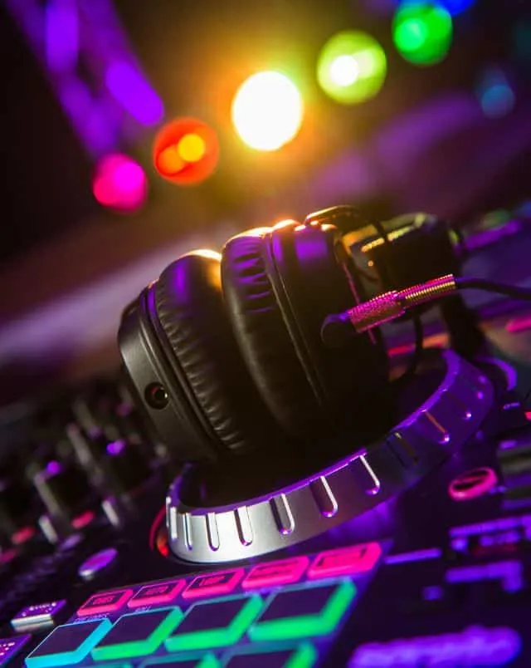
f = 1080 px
[request] Which object is longer along its longest side, the cable connector or the headphone ear cup seen at (293, 322)?
1) the headphone ear cup 2) the cable connector
[reply] 1
[request] Which object is longer along its longest side, the silver jog wheel or the green performance pad seen at (304, 611)?
1) the green performance pad 2) the silver jog wheel
[reply] 2
[request] Is the headphones seen at (253, 346) farther from the camera than the green performance pad seen at (304, 611), or is it the other way around?
1) the headphones 2) the green performance pad
[reply] 1
[request] Please compute the straight-line distance between the silver jog wheel seen at (335, 480) and the headphone ear cup seen at (293, 322).
1) 0.06 m 2) 0.04 m 3) 0.16 m 4) 0.10 m
[reply] 1
